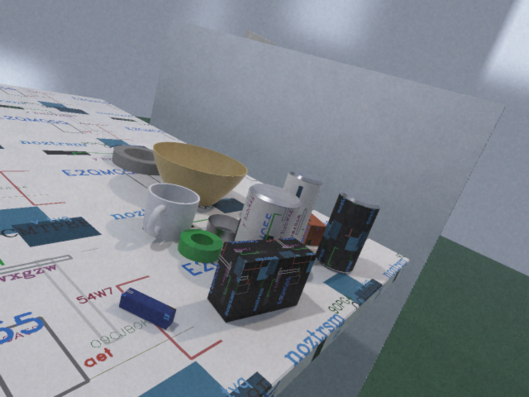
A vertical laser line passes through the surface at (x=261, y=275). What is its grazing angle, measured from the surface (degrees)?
0
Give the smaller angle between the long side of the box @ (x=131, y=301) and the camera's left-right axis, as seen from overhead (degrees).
16
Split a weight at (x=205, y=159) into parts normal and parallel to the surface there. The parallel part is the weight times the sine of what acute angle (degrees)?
65
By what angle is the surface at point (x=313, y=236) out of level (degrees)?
90
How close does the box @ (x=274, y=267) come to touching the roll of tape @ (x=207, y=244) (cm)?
6.8
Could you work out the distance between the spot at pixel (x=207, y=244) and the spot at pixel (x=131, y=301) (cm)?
17.5
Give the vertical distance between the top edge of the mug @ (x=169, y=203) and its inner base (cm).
5.4
